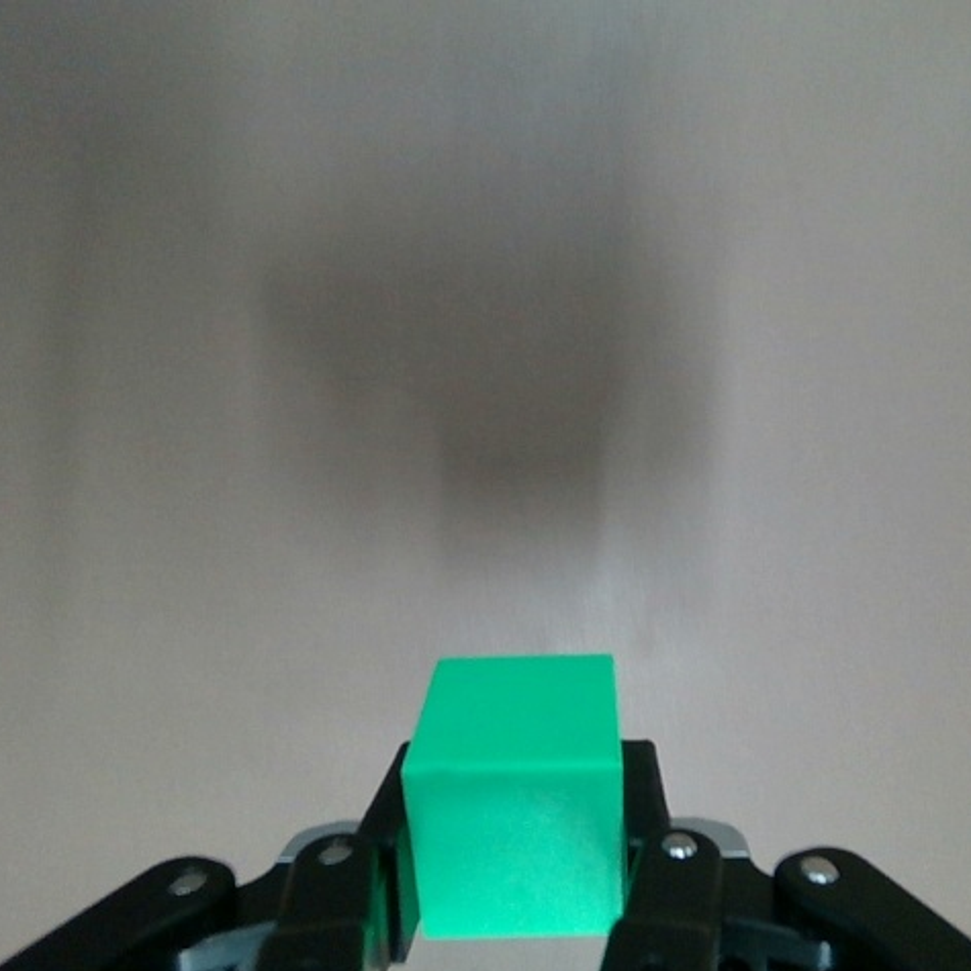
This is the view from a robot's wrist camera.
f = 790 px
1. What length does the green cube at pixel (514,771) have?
5.0 centimetres
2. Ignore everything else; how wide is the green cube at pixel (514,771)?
3.4 centimetres
